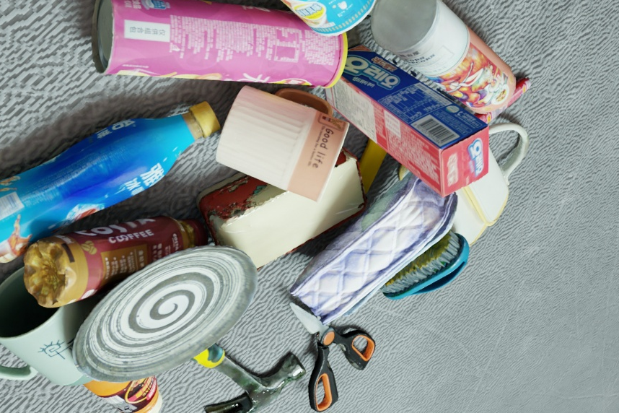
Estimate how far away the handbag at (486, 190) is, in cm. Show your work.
Opposite edges: (519, 125), (461, 236)
Physical size across the line of sight ≈ 16.1 cm
Size in the image = √((519 − 461)² + (236 − 125)²) = 125 px
Focal length ≈ 660 px
Distance from the camera = focal length × physical size / size in the image = 660 × 16.1 / 125 = 85.0 cm
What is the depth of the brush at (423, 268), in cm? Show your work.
Opposite edges: (390, 299), (465, 239)
Physical size across the line of sight ≈ 12.3 cm
Size in the image = √((465 − 390)² + (299 − 239)²) = 96 px
Distance from the camera = focal length × physical size / size in the image = 660 × 12.3 / 96 = 84.6 cm
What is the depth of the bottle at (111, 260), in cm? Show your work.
Opposite edges: (24, 281), (200, 223)
Physical size across the line of sight ≈ 17.0 cm
Size in the image = √((200 − 24)² + (281 − 223)²) = 185 px
Distance from the camera = focal length × physical size / size in the image = 660 × 17.0 / 185 = 60.6 cm
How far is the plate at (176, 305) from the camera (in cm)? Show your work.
Opposite edges: (75, 364), (252, 262)
Physical size across the line of sight ≈ 19.2 cm
Size in the image = √((252 − 75)² + (364 − 262)²) = 204 px
Distance from the camera = focal length × physical size / size in the image = 660 × 19.2 / 204 = 62.1 cm
